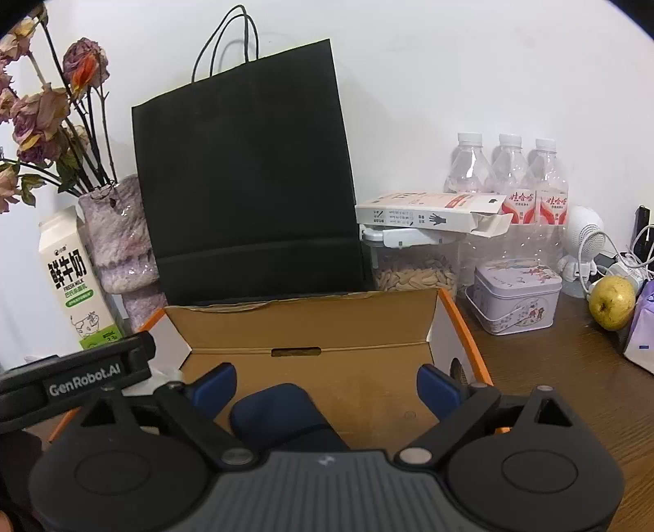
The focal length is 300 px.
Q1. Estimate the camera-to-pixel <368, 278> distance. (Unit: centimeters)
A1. About 33.0 centimetres.

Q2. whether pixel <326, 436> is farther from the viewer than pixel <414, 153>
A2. nope

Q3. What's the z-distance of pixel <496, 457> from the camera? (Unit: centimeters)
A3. Somewhere near 5.0 centimetres.

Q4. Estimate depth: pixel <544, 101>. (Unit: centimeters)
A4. That's 28.8 centimetres.

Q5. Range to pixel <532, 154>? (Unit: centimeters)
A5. Looks like 32.7 centimetres.

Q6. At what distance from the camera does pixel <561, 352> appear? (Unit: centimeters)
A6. The depth is 26.5 centimetres.

